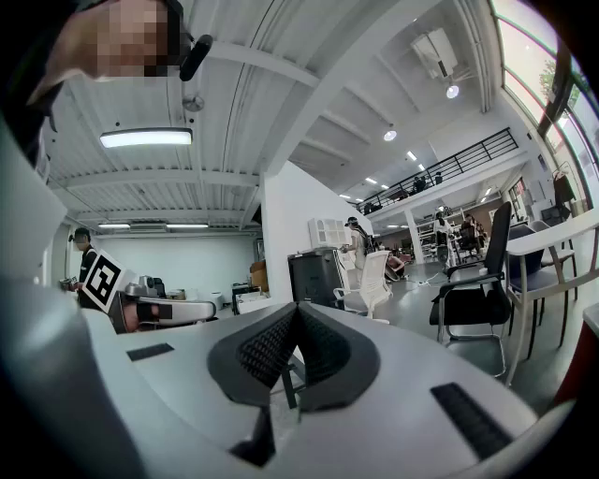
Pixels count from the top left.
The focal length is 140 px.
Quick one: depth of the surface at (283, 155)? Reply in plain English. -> Measured from the camera, the surface at (283, 155) is 177.6 cm away.
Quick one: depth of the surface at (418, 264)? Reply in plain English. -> Measured from the camera, the surface at (418, 264) is 433.8 cm away.
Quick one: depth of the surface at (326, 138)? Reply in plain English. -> Measured from the camera, the surface at (326, 138) is 536.7 cm away.
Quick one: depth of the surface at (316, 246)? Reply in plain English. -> Measured from the camera, the surface at (316, 246) is 307.9 cm away.
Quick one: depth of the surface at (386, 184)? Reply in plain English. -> Measured from the camera, the surface at (386, 184) is 631.1 cm away.
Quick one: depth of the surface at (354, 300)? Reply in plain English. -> Measured from the camera, the surface at (354, 300) is 121.1 cm away.
